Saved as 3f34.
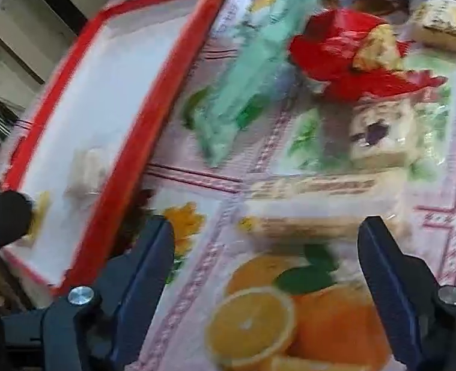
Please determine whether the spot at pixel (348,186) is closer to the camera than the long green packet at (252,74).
yes
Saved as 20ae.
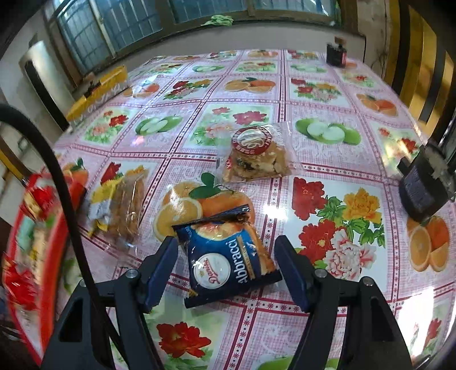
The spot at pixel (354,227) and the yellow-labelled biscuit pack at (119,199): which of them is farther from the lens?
yellow-labelled biscuit pack at (119,199)
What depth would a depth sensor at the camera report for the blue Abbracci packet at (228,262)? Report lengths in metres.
0.103
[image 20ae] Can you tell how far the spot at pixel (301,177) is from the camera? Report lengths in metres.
0.145
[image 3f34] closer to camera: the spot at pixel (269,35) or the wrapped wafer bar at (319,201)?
wrapped wafer bar at (319,201)
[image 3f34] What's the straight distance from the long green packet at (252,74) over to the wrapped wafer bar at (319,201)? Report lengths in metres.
0.093
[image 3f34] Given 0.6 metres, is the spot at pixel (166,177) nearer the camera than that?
yes
